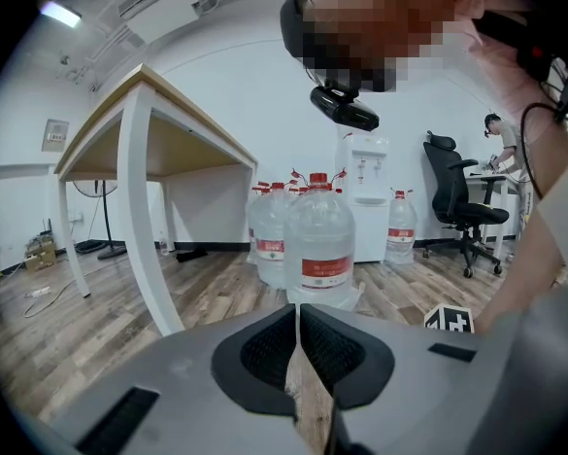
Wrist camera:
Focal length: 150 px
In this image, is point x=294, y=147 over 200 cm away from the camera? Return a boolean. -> false
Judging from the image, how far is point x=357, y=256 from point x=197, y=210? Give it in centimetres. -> 132.9 cm
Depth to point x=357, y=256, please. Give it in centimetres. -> 87.4 cm
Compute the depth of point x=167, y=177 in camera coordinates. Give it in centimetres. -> 117.0 cm
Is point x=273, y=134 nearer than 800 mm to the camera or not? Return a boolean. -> false
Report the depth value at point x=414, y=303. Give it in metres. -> 0.447 m
